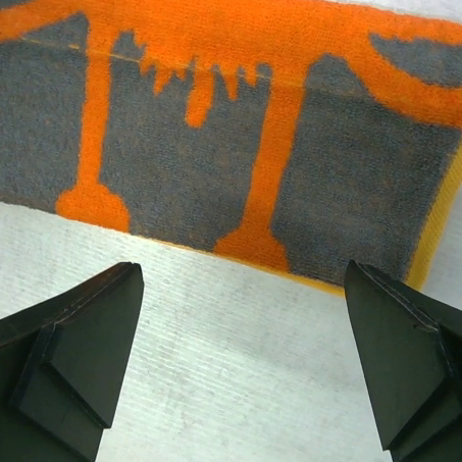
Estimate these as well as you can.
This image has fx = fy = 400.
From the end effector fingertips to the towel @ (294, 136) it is 6.3 centimetres.
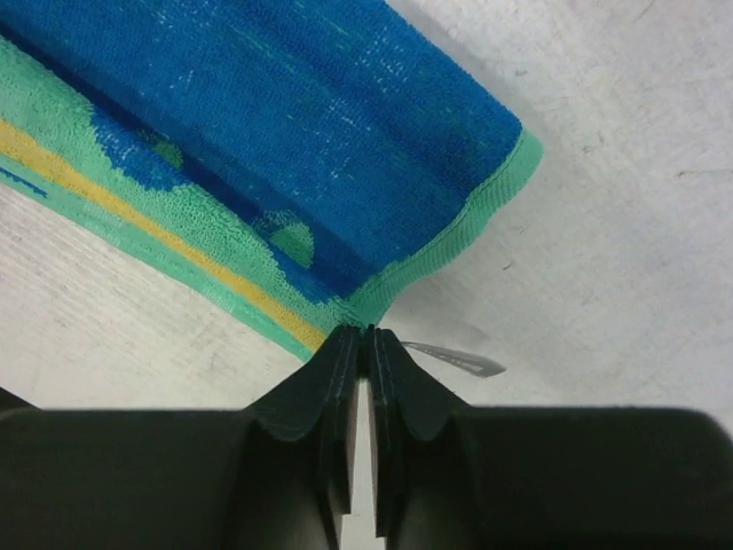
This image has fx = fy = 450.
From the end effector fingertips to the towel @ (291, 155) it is 6.1 centimetres.
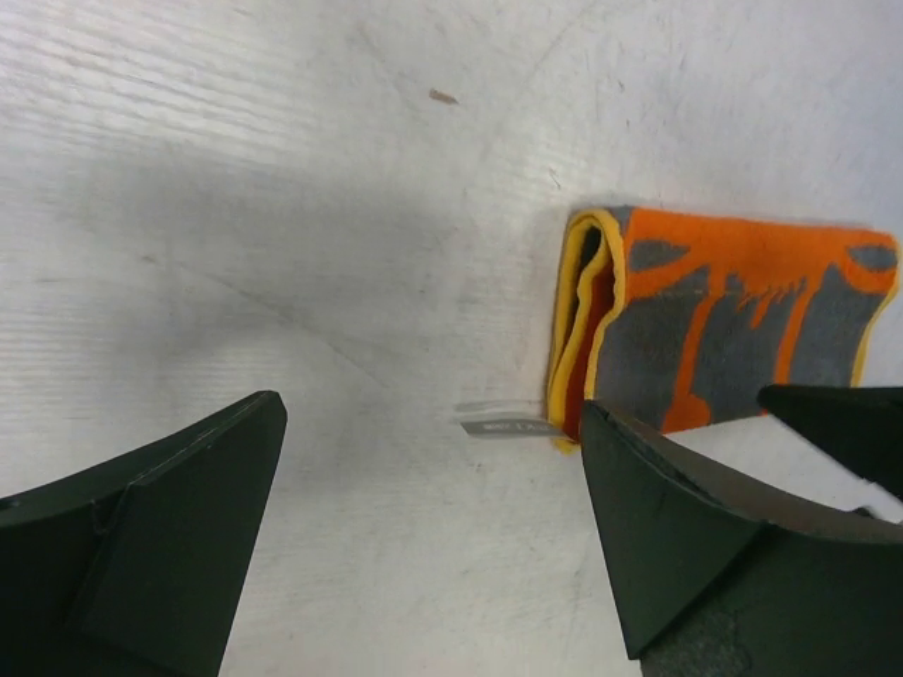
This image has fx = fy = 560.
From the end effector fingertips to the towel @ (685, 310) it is 19.4 centimetres.
